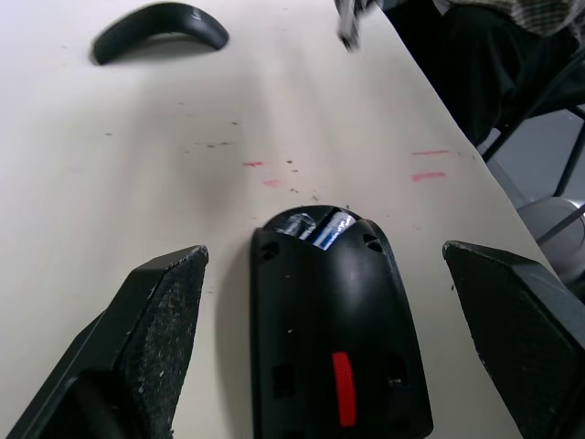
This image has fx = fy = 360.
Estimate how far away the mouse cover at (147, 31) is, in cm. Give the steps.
Actual size ≈ 10.3 cm
Edges: (95, 38), (219, 22)
Apparent size = √((219 − 95)² + (38 − 22)²) = 125 px
Depth = focal length × actual size ÷ apparent size = 360 × 10.3 ÷ 125 = 29.7 cm
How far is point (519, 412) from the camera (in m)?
0.07
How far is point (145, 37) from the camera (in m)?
0.29
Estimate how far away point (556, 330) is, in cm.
6.1
